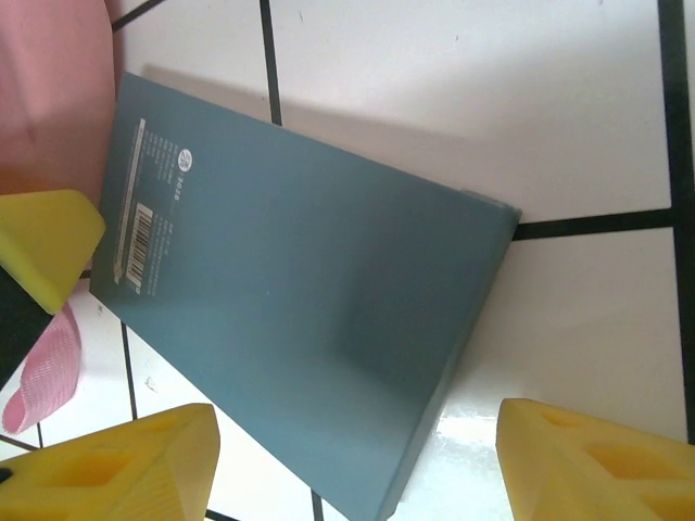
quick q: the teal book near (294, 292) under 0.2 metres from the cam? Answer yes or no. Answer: yes
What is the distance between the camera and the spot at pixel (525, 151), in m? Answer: 0.097 metres
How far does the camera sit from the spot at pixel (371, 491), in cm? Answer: 11.2 centimetres
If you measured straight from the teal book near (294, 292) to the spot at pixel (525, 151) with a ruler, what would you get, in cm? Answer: 6.8 centimetres
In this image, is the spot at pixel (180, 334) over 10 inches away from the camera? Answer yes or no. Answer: no
